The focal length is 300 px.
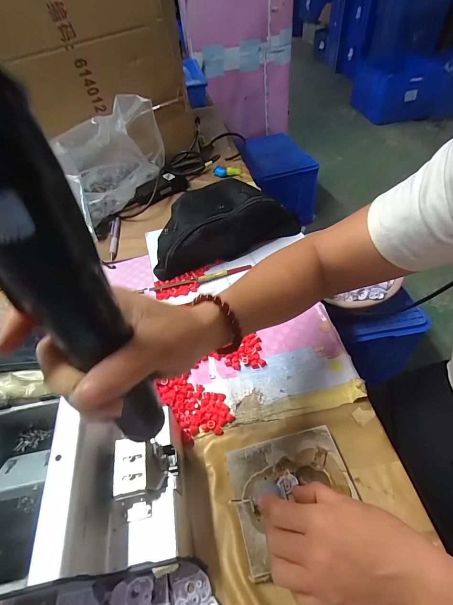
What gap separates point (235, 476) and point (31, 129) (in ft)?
1.075

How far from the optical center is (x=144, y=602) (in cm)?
24.7

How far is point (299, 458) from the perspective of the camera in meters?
0.318

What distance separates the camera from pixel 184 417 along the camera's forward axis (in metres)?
0.375

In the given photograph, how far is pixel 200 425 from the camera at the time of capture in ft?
1.209

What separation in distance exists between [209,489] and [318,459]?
120 mm

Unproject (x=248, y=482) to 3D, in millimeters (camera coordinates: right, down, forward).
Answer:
(22, 182, 308)

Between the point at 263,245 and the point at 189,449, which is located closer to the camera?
the point at 189,449

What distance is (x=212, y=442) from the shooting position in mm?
357

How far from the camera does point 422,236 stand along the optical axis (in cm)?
25.4

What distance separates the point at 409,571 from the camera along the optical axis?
0.686ft

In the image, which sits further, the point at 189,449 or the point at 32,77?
the point at 32,77

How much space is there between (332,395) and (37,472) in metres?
0.317

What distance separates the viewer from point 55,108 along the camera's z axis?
81.3 cm

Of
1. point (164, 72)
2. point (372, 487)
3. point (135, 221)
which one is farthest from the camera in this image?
point (164, 72)

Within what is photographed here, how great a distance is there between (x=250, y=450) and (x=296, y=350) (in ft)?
0.505

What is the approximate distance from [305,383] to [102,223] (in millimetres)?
564

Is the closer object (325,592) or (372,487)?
(325,592)

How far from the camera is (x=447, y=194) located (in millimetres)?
230

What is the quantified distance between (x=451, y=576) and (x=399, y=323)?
0.815 metres

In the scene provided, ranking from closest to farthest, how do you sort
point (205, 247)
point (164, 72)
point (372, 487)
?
point (372, 487) < point (205, 247) < point (164, 72)

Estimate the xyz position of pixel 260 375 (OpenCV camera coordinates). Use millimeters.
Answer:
(46, 98, 411)

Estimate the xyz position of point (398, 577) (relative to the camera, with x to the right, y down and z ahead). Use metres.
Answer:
(0.118, 0.189, 0.209)
